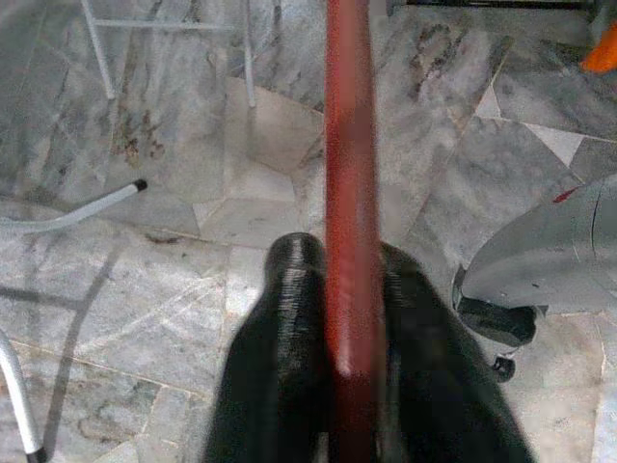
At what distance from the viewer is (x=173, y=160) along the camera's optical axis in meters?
0.98

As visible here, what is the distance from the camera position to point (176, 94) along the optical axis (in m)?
1.08

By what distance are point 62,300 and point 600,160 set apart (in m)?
1.27

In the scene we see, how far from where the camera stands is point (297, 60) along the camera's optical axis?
111.7 centimetres

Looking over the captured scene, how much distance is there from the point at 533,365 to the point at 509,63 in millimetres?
782

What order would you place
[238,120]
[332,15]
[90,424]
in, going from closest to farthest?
1. [332,15]
2. [90,424]
3. [238,120]

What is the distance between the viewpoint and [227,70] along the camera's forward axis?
1.11 meters

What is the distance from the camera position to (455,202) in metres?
0.91

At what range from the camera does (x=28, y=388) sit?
0.79 m

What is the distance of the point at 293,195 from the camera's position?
92.9cm

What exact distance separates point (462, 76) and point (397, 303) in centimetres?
115.6

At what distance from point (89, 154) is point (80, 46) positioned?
1.336ft

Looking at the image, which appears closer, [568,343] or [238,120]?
[568,343]

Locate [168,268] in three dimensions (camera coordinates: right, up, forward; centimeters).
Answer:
(-31.6, -8.0, 86.7)

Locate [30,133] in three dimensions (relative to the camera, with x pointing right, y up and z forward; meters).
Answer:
(-0.758, 0.266, 1.058)

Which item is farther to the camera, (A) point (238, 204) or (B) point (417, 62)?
(B) point (417, 62)

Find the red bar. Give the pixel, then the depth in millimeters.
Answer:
(349, 242), 65 millimeters

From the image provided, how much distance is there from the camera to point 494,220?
882mm
